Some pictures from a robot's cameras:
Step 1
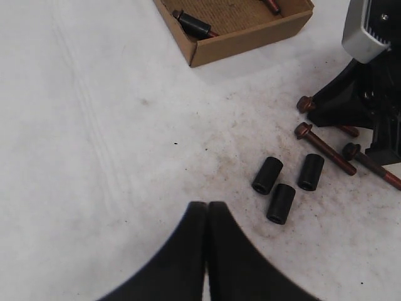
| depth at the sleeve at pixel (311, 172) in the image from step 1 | 300 mm |
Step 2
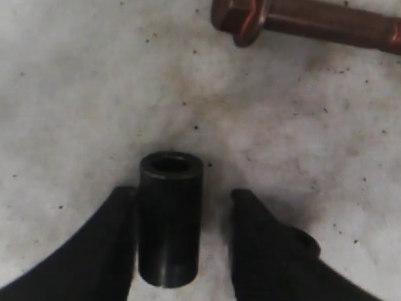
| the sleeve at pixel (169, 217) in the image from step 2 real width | 17 mm |
